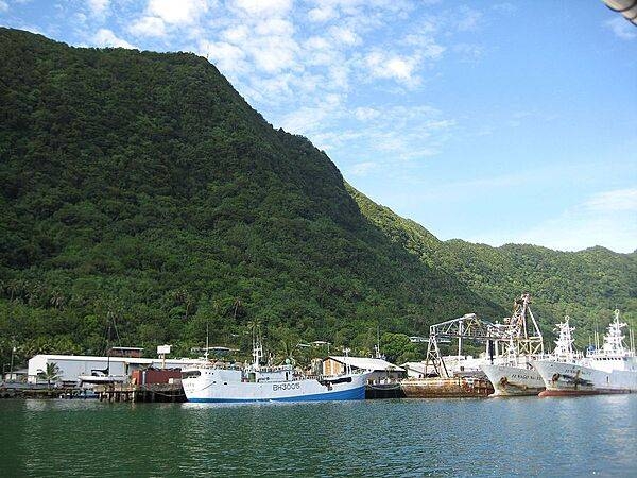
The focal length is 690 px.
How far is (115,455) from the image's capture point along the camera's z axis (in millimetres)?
29953

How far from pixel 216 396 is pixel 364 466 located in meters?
47.5

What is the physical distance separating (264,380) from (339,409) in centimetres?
1552

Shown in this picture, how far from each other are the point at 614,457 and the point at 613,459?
1.80ft

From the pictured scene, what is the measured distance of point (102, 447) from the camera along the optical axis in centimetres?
3231

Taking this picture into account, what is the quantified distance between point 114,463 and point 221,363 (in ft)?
158

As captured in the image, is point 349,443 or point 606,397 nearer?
point 349,443

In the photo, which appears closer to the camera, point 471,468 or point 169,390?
point 471,468

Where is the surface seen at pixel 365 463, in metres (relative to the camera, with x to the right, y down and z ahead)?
(1.92, 9.13, 28.08)

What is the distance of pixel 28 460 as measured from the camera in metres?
27.9

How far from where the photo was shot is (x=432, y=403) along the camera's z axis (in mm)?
72438

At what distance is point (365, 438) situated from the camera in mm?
37219

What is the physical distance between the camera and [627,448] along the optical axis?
95.9 ft

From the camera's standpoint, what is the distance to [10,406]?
60.6 meters

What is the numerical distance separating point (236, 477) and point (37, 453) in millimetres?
10491

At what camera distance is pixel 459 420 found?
156 feet

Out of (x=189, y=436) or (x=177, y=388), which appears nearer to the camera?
(x=189, y=436)

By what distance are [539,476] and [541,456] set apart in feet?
16.4

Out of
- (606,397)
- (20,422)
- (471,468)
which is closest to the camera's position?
(471,468)

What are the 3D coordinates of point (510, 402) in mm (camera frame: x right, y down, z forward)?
(19177, 16308, 69125)

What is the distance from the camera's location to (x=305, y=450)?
32.2 metres

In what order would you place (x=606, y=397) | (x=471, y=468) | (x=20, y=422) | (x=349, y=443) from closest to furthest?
(x=471, y=468)
(x=349, y=443)
(x=20, y=422)
(x=606, y=397)

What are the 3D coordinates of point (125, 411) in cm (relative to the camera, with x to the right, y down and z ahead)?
(-1604, 1436, 5750)
